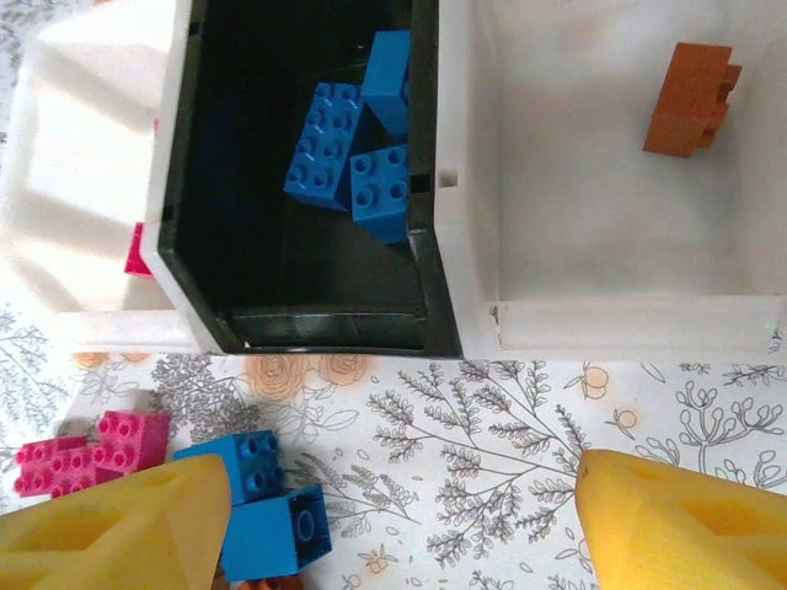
Suppose the lens is sharp at the distance of the pink brick at (132,445). Is the orange-brown brick at (690,113) blurry from being in front of the focus or behind the focus? Return JSON.
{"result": "in front of the focus"}

For the orange-brown brick at (690,113) to be kept by the crop, which half of the frame should be trimmed off, left or right? Return JSON.
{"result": "left"}

Stretching a string straight from the camera to each, which of the orange-brown brick at (690,113) or the pink brick at (132,445) needs more string? Return JSON.
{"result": "the pink brick"}

When listing objects in order starting from the image's right edge, does the orange-brown brick at (690,113) come after or before the gripper? Return JSON.
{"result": "before"}

If you stood in front of the camera facing into its lens, which hand would be on the side of the pink brick at (132,445): right or left? Return JSON.
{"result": "right"}

